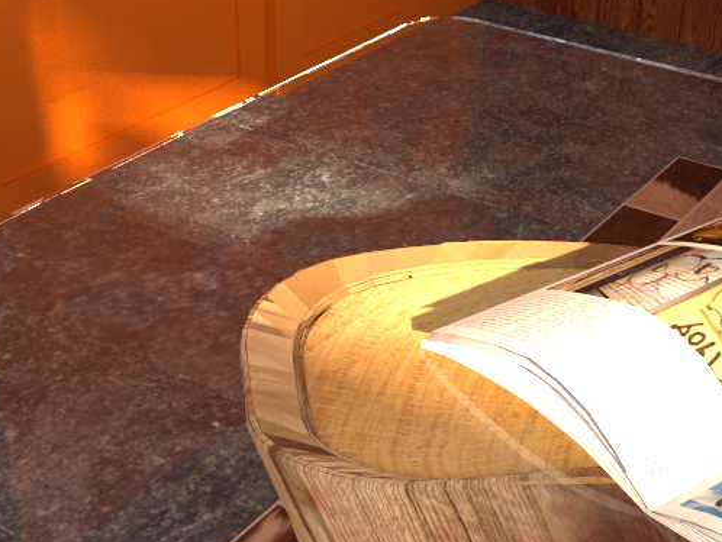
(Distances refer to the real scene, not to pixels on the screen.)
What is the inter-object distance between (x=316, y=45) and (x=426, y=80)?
1702 millimetres

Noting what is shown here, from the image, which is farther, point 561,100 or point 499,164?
point 561,100

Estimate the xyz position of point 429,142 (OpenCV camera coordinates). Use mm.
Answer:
(62, -115, 1159)

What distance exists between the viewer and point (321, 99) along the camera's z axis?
1241 millimetres

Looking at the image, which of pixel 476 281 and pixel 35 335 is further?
pixel 476 281

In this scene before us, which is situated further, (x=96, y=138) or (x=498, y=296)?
(x=96, y=138)

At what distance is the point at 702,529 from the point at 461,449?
0.50 ft

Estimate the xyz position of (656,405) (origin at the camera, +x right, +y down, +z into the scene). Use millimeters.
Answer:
(175, 80, 758)

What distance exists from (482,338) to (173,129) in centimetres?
192

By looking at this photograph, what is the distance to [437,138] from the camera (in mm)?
1167

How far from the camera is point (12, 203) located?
2.34 meters

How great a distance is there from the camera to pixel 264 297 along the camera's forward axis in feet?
3.02

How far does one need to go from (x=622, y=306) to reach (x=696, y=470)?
129 millimetres

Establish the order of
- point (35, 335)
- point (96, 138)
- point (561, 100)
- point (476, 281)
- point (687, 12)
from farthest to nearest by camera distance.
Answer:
point (687, 12) > point (96, 138) > point (561, 100) > point (476, 281) > point (35, 335)

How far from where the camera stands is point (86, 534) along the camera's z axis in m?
0.70

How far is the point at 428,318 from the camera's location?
0.90 metres

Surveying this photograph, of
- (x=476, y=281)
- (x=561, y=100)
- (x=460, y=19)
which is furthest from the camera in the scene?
(x=460, y=19)

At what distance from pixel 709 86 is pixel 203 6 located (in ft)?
5.06

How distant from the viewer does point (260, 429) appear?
31.0 inches

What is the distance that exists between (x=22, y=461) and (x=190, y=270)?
0.24m

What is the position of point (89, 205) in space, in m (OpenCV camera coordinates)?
(-0.22, -0.05, 1.04)

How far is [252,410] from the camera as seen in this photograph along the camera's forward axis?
31.6 inches

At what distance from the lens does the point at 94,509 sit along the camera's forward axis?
2.37ft
